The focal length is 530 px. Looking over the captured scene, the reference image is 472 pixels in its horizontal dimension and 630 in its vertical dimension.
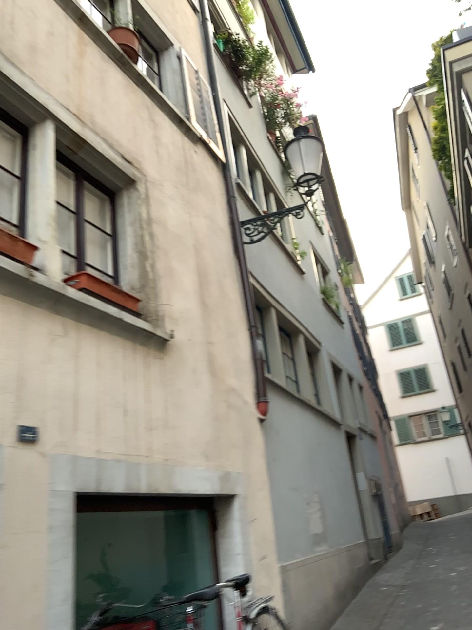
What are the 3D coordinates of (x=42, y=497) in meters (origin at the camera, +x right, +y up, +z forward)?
(-0.95, -0.89, 2.56)

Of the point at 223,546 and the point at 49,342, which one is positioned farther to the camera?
the point at 223,546

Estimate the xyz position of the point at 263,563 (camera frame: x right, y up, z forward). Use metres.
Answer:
(0.21, -2.00, 4.22)

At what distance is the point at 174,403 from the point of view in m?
3.84

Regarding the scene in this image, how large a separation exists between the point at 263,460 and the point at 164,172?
283 cm

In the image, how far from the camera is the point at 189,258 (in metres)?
4.77

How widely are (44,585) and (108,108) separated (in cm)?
346

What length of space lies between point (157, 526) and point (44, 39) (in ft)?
12.4

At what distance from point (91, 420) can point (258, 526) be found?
199 centimetres

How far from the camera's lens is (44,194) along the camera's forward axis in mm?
3309

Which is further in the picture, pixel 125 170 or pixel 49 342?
pixel 125 170

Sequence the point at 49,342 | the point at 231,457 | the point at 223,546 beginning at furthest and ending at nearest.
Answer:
the point at 231,457 → the point at 223,546 → the point at 49,342

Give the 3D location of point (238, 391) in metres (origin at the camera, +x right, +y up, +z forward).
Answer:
(0.01, -0.71, 4.84)

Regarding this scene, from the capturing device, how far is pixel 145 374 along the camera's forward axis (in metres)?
3.62

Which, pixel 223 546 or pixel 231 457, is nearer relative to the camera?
pixel 223 546

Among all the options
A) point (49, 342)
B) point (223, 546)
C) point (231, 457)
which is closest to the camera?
point (49, 342)

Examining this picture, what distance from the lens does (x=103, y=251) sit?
403 cm

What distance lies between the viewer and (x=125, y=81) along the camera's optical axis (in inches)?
187

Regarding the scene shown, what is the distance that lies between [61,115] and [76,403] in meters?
1.96

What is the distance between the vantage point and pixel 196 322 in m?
4.49

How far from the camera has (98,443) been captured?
3047 millimetres

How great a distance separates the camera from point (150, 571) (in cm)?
413

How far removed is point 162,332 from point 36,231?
3.73ft
